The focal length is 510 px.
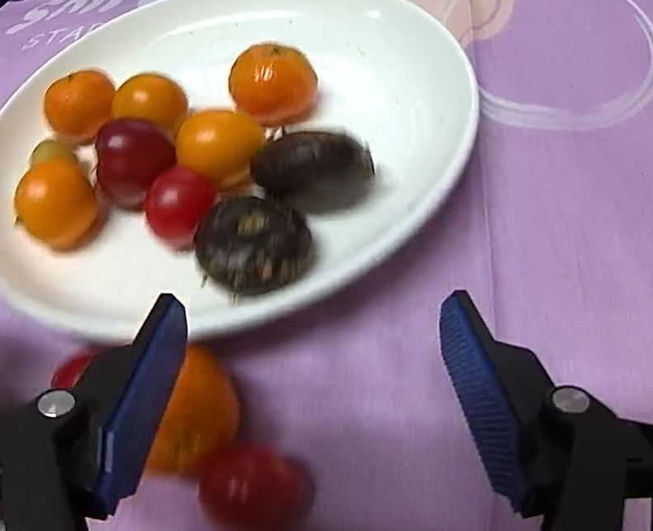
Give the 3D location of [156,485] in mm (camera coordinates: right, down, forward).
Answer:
(-56, 77, 156)

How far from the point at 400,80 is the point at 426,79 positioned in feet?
0.054

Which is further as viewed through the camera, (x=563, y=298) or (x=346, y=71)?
(x=346, y=71)

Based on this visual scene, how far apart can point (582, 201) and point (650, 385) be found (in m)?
0.082

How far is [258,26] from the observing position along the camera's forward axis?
287 mm

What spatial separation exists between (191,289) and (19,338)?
0.282 feet

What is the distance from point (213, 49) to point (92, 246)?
0.149 m

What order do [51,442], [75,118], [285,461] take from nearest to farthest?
1. [51,442]
2. [285,461]
3. [75,118]

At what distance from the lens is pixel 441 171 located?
0.581 ft

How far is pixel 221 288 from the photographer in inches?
6.92

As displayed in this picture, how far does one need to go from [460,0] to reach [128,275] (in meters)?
0.250

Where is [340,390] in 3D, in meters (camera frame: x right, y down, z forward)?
(0.005, 0.043, 0.170)

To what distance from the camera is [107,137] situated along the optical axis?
198 mm

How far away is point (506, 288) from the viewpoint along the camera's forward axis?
7.07 inches

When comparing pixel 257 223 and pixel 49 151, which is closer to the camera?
pixel 257 223

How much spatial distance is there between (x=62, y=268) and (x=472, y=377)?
7.05 inches

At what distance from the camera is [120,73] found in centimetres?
28.3

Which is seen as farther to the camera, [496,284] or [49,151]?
[49,151]

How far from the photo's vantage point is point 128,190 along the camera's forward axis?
20.3cm

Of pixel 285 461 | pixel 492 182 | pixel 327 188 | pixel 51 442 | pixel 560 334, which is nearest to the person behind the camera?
pixel 51 442

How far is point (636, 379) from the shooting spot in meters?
0.147

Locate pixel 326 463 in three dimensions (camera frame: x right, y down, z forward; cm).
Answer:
(0.0, 6.4, 15.6)

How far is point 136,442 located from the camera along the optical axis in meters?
0.085
